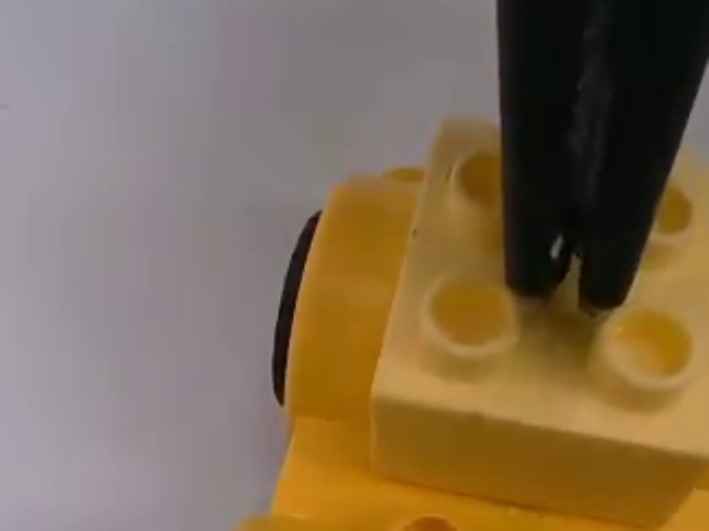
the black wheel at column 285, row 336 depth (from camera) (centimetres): 10
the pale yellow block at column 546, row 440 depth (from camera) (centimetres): 8
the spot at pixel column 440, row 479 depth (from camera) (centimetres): 9
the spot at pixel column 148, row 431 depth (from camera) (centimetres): 12
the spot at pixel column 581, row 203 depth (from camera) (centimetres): 7
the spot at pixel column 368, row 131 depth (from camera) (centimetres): 15
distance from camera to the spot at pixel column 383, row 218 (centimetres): 10
